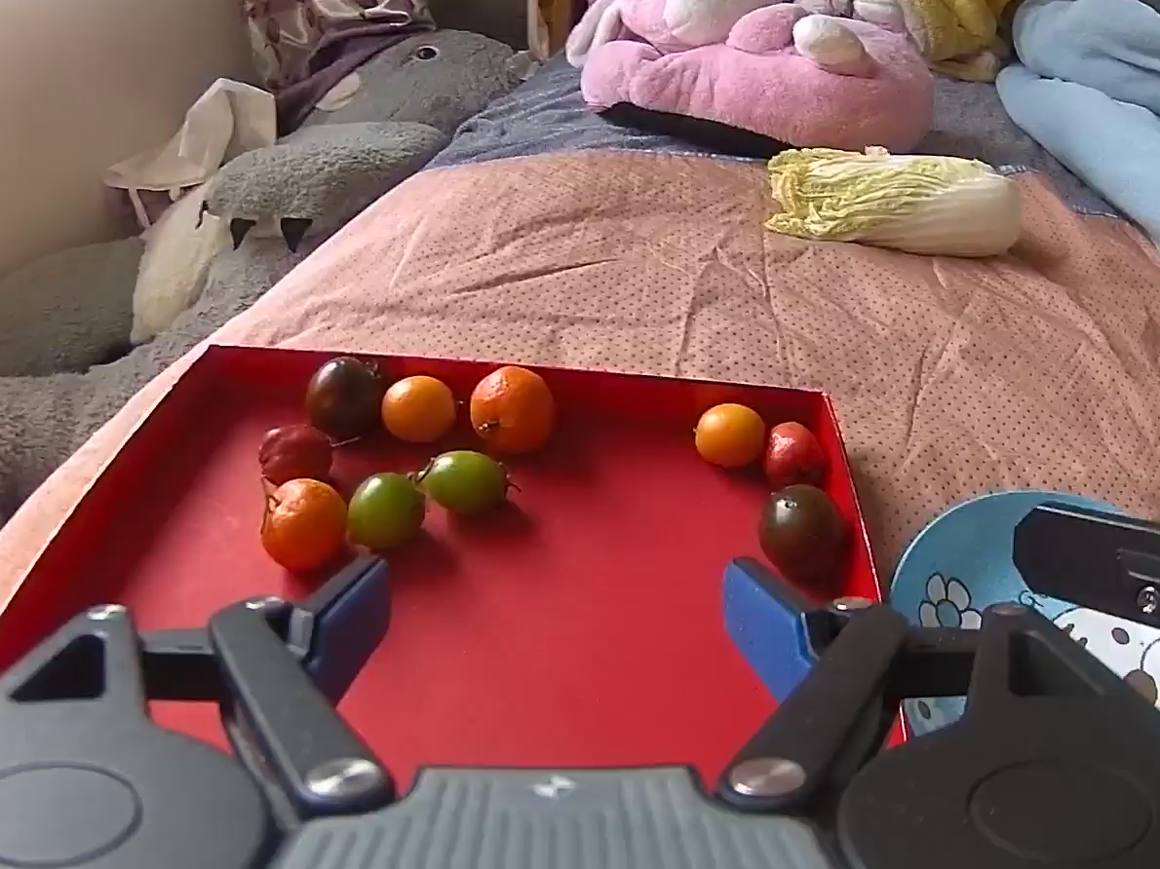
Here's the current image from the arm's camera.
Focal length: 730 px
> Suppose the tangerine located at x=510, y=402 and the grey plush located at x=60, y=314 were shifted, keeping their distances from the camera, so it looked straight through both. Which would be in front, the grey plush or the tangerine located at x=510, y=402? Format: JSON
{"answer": "the tangerine"}
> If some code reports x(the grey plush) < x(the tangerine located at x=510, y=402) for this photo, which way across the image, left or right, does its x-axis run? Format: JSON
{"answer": "right"}
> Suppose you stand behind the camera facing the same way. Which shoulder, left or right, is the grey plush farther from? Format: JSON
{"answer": "right"}
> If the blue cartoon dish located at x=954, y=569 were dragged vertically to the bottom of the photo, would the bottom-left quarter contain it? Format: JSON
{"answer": "no"}
